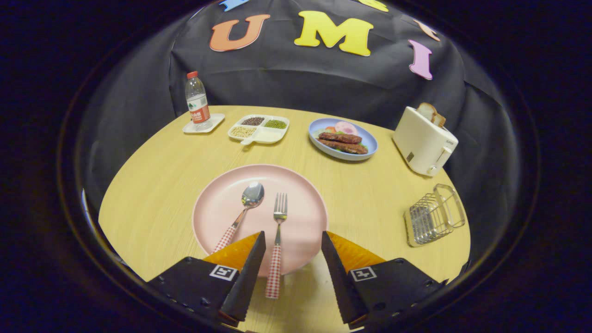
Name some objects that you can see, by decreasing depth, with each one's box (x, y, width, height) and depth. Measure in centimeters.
white divided dish: [183, 113, 42, 21]; 42.5 cm
blue plate: [308, 118, 70, 43]; 41.7 cm
white divided dish: [228, 114, 62, 31]; 37.2 cm
grilled sausage: [319, 132, 43, 12]; 35.6 cm
grilled sausage: [319, 139, 49, 15]; 33.6 cm
plastic water bottle: [185, 71, 27, 59]; 29.8 cm
silver spoon: [213, 182, 52, 71]; 23.1 cm
pink plate: [192, 164, 136, 113]; 21.3 cm

